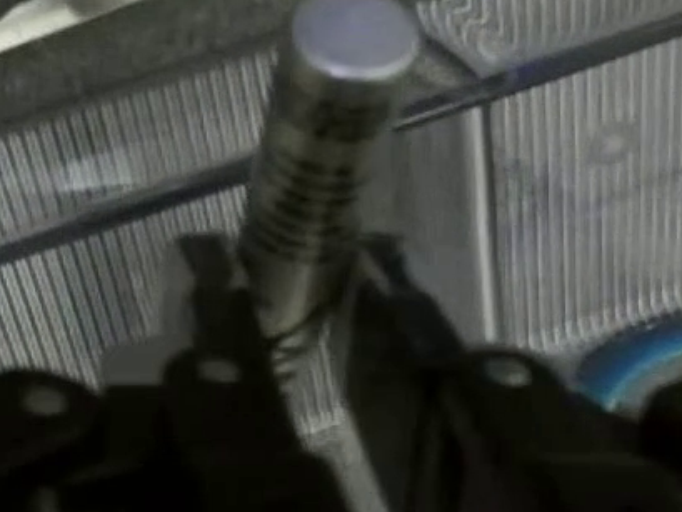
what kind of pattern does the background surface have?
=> thin parallel ridges
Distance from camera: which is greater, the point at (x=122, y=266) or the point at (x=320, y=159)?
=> point at (x=122, y=266)
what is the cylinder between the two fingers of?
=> gripper
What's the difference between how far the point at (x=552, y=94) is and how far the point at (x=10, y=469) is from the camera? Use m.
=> 0.171
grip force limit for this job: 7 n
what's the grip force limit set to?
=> the grip force limit is 7 n.
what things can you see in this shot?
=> black gripper fingers, a cylinder, a ridged surface
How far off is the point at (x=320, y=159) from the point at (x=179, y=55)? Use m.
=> 0.097
